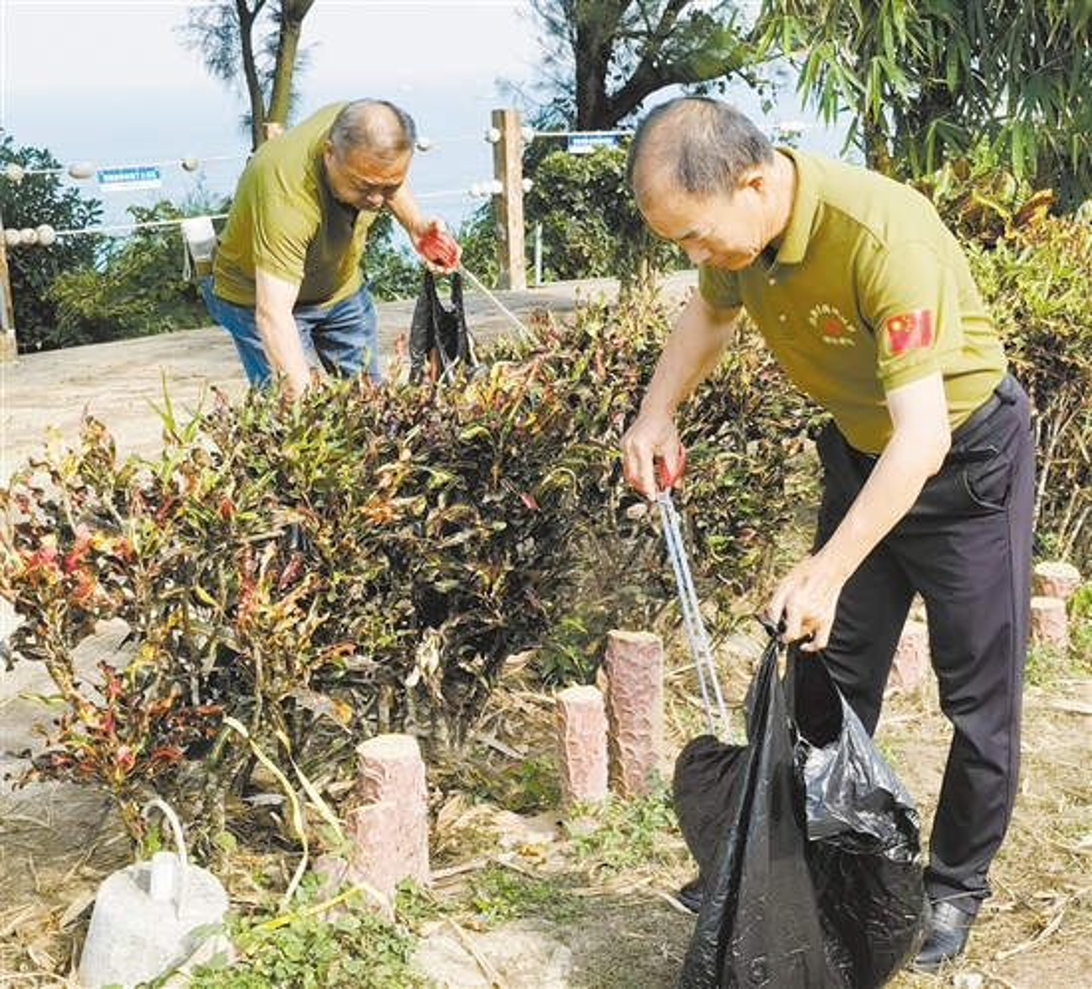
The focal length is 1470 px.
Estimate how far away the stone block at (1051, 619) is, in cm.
449.6
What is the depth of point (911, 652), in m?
4.266
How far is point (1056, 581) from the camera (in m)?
4.617
